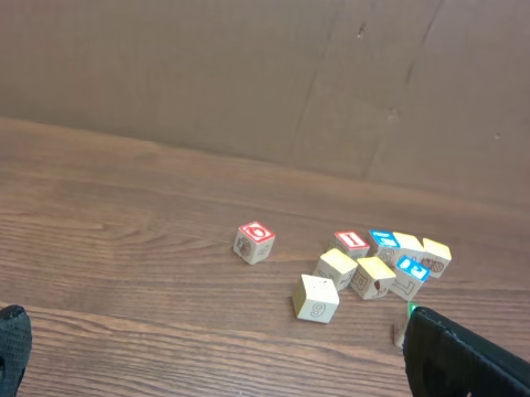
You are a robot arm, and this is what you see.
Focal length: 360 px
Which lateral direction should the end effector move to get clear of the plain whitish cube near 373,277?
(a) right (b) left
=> b
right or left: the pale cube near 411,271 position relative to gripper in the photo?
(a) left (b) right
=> b
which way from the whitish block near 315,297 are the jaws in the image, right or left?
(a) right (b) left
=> b
